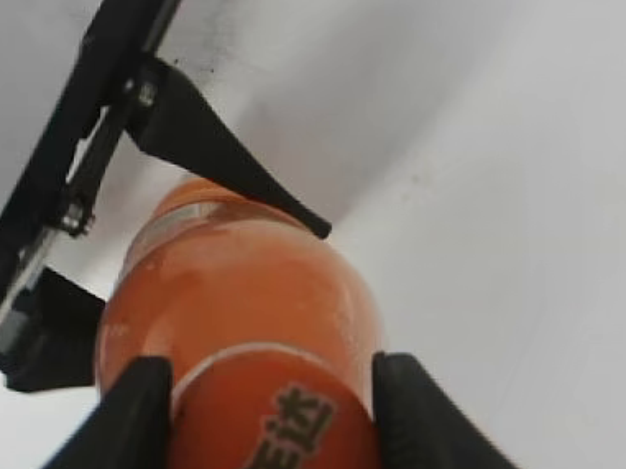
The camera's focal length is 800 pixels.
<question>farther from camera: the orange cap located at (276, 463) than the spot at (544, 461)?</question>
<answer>nope</answer>
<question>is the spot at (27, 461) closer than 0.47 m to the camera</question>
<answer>yep</answer>
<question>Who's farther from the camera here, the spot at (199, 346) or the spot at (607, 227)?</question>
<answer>the spot at (607, 227)</answer>
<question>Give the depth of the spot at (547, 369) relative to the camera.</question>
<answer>0.364 m</answer>
